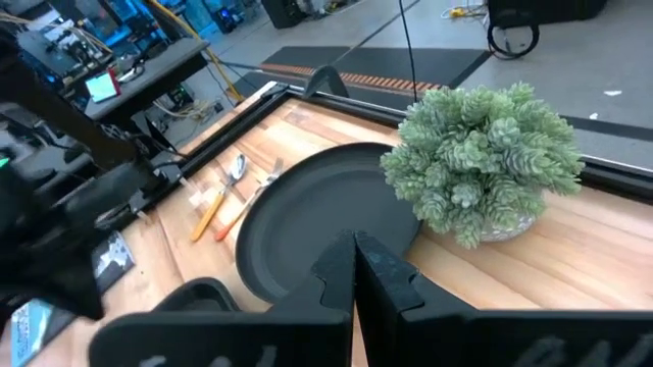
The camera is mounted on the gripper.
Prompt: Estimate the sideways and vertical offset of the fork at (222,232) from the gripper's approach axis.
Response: 16.9 centimeters left, 19.5 centimeters down

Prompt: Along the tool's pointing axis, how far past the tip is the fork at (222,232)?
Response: 36.3 centimeters

